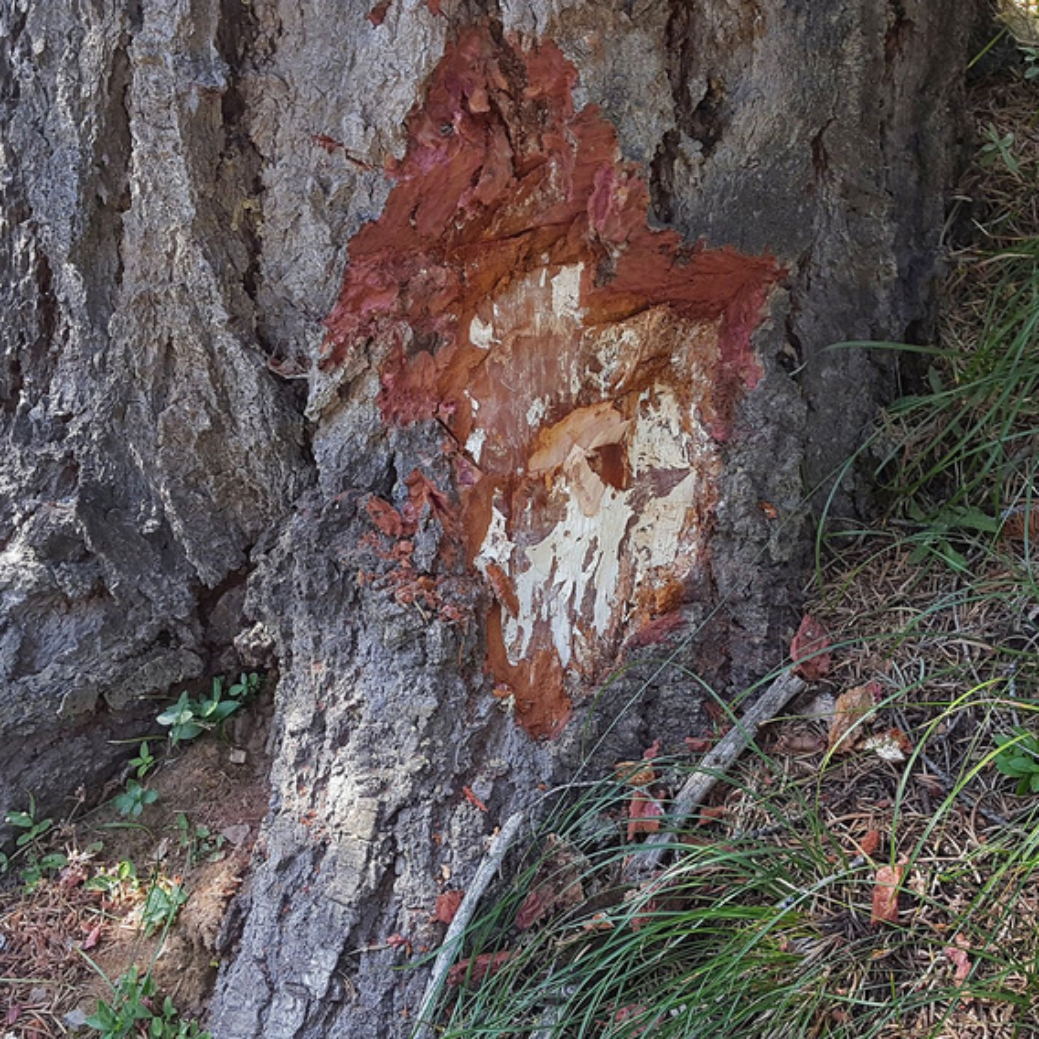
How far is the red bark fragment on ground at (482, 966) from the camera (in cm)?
178.5
